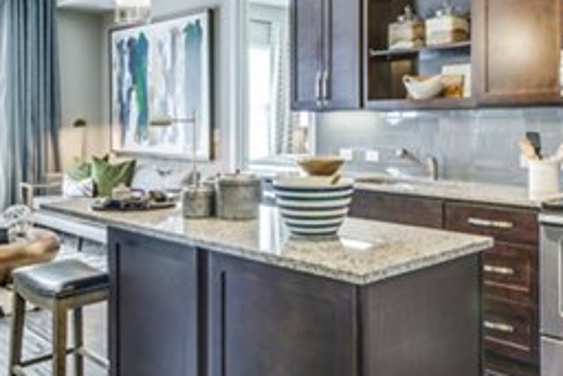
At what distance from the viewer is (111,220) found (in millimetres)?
2414

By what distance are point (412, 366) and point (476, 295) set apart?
375 millimetres

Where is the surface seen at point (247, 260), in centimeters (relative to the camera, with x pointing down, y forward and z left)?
(21, 201, 10)

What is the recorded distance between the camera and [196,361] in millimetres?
2204

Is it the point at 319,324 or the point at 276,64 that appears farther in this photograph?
the point at 276,64

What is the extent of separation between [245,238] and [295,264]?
0.31 metres

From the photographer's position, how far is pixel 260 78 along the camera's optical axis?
5823 mm

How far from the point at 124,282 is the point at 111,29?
557 centimetres

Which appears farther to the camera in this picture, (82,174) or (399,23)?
(82,174)

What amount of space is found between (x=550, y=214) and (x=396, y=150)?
1528 mm

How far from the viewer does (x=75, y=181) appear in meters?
6.61

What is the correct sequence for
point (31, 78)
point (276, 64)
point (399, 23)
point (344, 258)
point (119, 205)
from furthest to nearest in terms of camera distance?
point (31, 78) → point (276, 64) → point (399, 23) → point (119, 205) → point (344, 258)

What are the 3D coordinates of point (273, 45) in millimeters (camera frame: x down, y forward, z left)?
(-1297, 5894, 67)

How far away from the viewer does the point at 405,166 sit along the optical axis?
4.40 m

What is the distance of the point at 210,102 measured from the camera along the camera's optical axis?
19.3 ft

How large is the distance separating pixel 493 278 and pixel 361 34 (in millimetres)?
1759

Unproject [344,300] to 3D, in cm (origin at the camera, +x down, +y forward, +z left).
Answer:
(28, 173, -16)

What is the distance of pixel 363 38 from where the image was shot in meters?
4.17

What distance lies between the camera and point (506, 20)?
3461 millimetres

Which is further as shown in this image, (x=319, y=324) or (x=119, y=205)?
(x=119, y=205)

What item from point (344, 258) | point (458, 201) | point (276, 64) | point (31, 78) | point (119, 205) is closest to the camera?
point (344, 258)

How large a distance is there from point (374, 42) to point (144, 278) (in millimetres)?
2449

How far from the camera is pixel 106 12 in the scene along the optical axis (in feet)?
24.8
